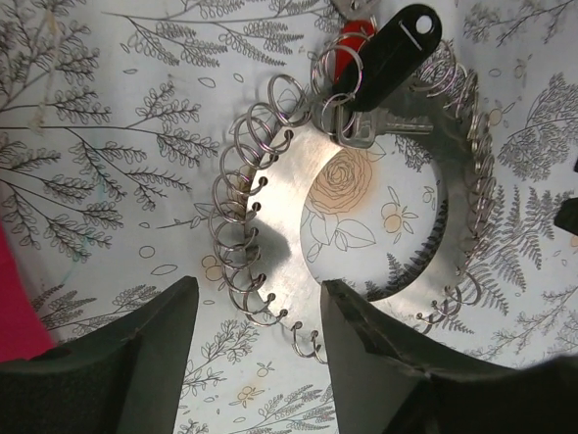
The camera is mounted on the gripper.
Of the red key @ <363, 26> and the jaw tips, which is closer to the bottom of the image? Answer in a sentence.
The jaw tips are closer to the bottom edge than the red key @ <363, 26>.

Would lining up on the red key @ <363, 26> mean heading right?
yes

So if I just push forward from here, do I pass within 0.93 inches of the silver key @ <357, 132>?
no

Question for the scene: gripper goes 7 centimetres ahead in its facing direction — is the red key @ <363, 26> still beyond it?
yes

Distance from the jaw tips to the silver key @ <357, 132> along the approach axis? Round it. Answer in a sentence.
In the gripper's forward direction, the gap from the tips to the silver key @ <357, 132> measures 6 centimetres.

